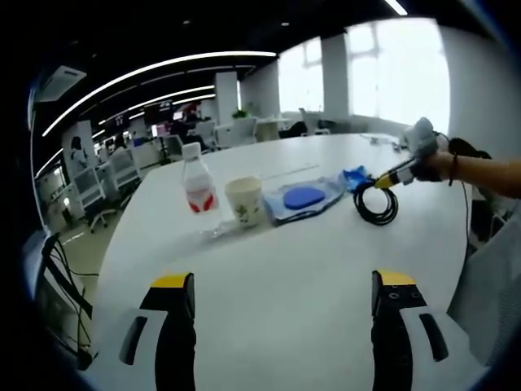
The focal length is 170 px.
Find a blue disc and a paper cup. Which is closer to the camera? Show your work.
Blue disc: at (299, 197), depth ~ 40.7 cm
Paper cup: at (247, 203), depth ~ 30.7 cm
Depths: 30.7 < 40.7
Answer: paper cup
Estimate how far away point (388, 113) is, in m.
1.900
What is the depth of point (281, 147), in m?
0.910
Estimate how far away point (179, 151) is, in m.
1.798
